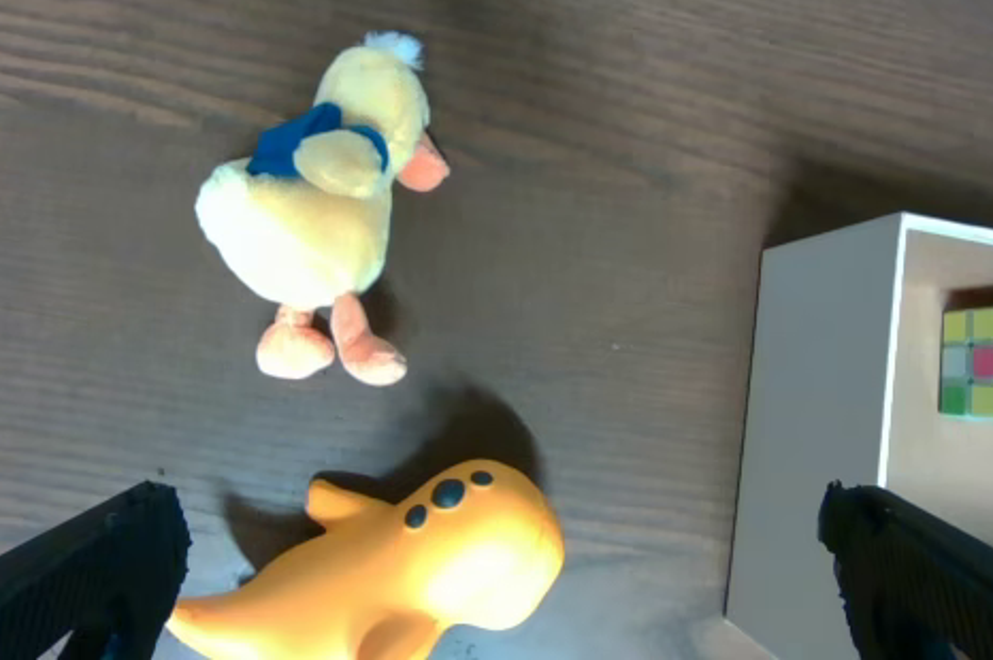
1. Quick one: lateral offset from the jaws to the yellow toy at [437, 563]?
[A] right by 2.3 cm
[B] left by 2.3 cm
[B] left by 2.3 cm
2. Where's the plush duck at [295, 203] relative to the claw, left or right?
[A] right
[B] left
[B] left
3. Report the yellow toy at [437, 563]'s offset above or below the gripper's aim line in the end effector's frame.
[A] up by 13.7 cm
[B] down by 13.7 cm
[B] down by 13.7 cm
